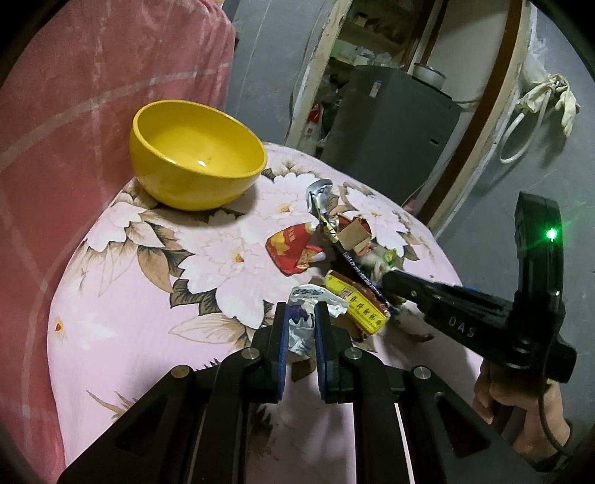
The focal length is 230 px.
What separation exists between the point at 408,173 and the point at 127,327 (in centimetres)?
129.2

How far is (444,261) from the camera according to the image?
29.8cm

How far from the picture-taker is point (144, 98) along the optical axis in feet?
0.518

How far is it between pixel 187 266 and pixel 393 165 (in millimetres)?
1155

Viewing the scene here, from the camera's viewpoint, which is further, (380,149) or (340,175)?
(380,149)

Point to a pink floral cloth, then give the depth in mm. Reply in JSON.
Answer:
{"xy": [149, 298], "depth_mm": 121}

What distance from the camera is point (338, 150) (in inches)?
48.46

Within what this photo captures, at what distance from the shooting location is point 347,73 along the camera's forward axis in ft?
3.828

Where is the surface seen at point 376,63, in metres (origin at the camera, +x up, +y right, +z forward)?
(1.515, 0.630, 1.307)

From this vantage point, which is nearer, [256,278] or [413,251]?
[256,278]

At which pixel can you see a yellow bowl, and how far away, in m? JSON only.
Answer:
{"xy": [197, 156], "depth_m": 0.232}

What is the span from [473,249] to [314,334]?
996 millimetres

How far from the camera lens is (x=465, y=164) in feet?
2.318

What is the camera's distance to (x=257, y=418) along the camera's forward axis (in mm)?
101

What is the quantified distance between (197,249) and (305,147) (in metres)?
1.491

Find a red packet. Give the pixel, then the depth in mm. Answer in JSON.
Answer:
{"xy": [294, 246], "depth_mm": 183}

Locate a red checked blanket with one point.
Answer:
(93, 75)

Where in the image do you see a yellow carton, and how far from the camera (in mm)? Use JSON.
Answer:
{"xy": [357, 302], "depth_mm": 152}

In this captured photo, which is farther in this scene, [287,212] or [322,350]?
[287,212]

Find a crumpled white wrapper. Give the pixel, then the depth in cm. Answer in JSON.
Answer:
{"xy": [303, 317], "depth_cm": 12.2}

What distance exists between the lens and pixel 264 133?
594 mm

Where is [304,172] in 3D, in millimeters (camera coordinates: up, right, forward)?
(101, 7, 285)

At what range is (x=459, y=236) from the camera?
857mm
